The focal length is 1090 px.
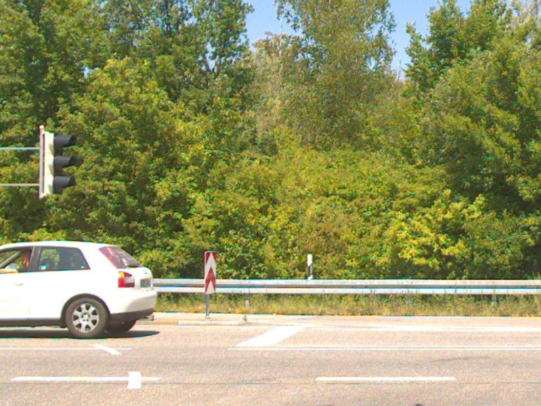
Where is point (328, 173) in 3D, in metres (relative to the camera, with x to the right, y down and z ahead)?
(1.66, -0.80, 31.46)

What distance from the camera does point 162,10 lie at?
35.4m

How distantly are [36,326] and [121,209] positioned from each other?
46.2 ft

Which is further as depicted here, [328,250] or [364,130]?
[364,130]

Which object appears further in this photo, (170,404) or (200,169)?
(200,169)

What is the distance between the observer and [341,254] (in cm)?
2776

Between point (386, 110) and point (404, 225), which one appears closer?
point (404, 225)

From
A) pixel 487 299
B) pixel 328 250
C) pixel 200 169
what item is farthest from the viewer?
pixel 200 169

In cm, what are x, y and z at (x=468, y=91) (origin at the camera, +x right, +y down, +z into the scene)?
(485, -262, 2661)

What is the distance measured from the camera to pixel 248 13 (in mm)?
36824

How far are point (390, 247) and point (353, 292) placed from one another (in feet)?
8.35

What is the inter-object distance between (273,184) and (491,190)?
20.0 feet

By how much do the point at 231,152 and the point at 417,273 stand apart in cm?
762

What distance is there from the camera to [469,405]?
912 centimetres

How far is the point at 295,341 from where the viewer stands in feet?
51.7

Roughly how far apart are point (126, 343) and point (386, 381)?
6.08m

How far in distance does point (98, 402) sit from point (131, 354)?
4.62 m

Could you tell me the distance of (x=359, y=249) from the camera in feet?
87.8

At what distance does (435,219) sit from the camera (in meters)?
27.1

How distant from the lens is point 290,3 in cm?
3756

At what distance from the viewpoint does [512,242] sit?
26096 mm

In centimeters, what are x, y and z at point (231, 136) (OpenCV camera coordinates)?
(-106, -173, 3040)

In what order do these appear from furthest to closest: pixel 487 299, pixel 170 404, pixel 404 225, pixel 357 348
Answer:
pixel 404 225
pixel 487 299
pixel 357 348
pixel 170 404
